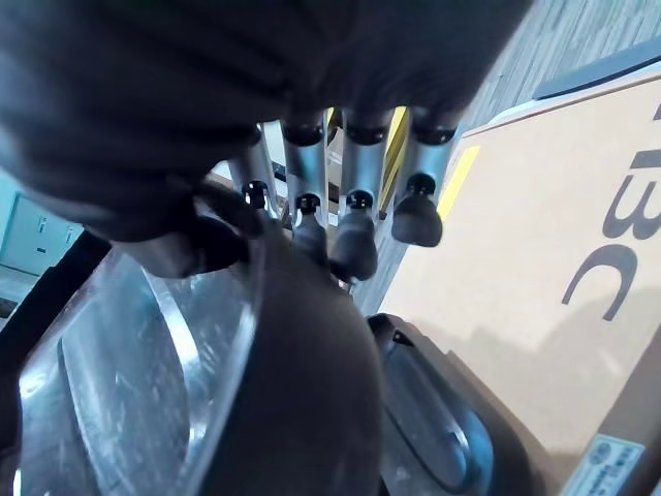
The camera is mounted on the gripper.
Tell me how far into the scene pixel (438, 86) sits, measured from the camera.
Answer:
7.4 centimetres
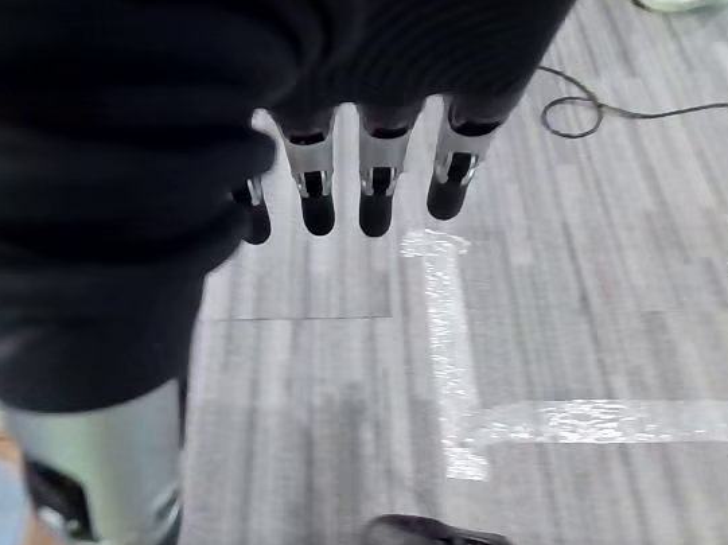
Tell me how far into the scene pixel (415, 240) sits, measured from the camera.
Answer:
72.6 centimetres
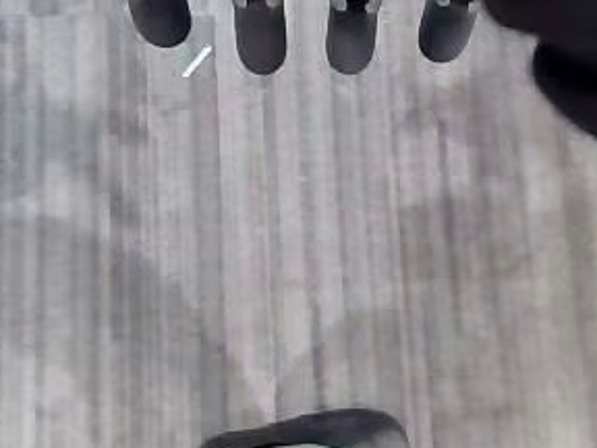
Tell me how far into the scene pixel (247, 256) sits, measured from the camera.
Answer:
60.4 centimetres
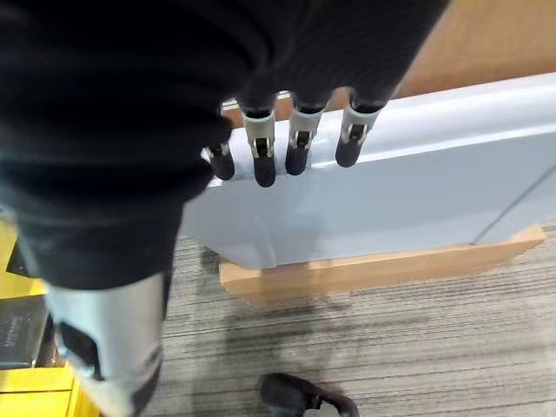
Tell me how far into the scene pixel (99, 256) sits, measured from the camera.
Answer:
8.0 centimetres
